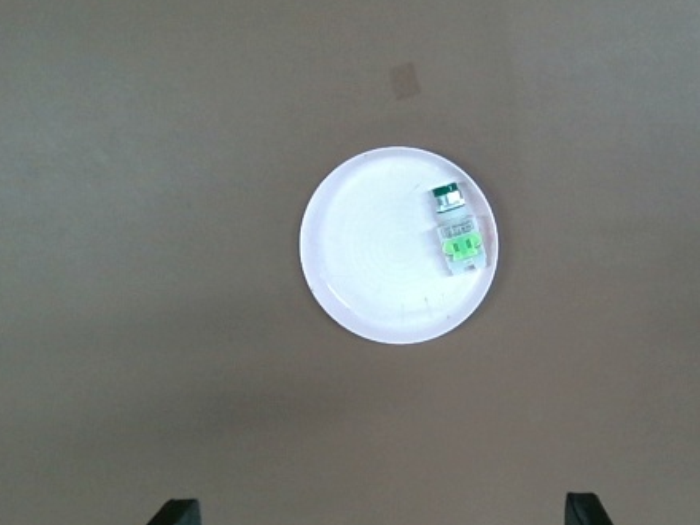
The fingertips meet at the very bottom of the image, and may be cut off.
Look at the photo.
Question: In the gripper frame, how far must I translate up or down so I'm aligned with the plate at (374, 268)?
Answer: 3.2 centimeters up

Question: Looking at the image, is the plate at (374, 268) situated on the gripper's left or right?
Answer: left

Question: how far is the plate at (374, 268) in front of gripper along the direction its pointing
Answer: about 42.8 centimeters

